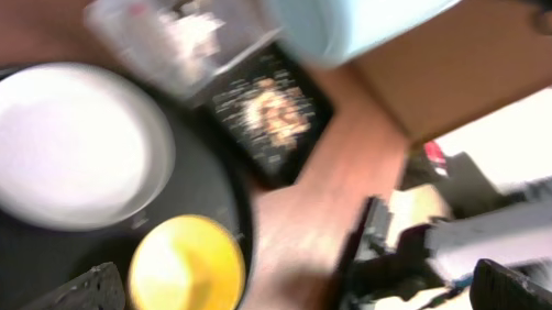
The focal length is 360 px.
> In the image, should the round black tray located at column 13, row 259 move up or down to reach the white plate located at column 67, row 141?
up
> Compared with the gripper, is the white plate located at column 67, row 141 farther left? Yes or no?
yes
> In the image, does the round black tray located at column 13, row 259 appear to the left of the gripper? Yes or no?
yes
